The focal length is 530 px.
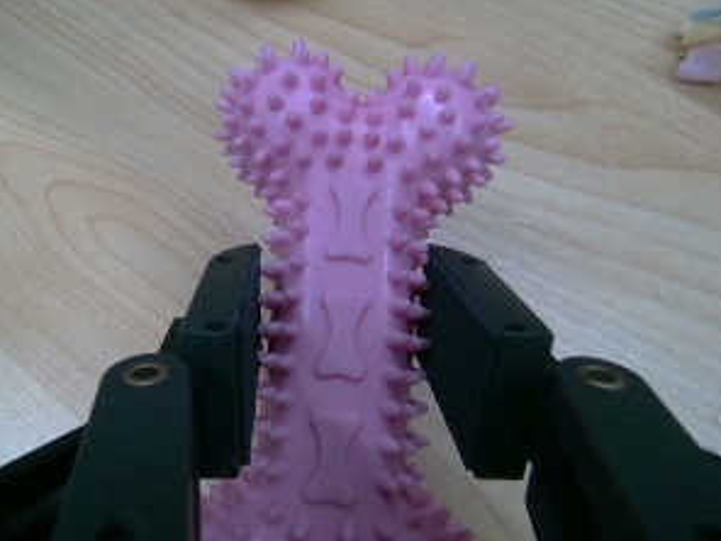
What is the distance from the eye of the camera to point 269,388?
0.281 ft

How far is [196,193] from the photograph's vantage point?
0.170 meters

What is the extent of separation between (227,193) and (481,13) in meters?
0.118

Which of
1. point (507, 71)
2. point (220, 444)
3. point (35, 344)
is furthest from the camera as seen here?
point (507, 71)

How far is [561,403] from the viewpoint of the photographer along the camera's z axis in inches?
2.69

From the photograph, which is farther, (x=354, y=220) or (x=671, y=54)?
(x=671, y=54)

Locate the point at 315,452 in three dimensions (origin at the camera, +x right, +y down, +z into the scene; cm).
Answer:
(-0.7, 2.8, 8.2)

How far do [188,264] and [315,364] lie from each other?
9.0cm

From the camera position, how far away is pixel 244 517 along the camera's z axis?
0.079 m

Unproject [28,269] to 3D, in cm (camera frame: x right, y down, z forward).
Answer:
(-10.6, 0.0, 15.8)

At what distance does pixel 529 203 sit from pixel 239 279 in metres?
0.114

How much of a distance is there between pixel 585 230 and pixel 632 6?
0.323ft

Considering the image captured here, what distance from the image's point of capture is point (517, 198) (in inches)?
6.78

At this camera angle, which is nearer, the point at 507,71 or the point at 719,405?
the point at 719,405

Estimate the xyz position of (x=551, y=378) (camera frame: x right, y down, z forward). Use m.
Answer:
(0.025, 0.014, 0.073)

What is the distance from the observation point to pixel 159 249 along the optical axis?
162 mm

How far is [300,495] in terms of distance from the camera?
8.0 centimetres

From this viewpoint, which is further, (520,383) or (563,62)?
(563,62)

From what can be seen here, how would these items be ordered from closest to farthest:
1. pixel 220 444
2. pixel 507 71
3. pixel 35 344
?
1. pixel 220 444
2. pixel 35 344
3. pixel 507 71

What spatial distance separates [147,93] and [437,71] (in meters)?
0.130

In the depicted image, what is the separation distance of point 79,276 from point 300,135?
10.4 centimetres

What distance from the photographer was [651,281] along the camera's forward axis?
6.41 inches

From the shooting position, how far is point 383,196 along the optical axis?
93 mm
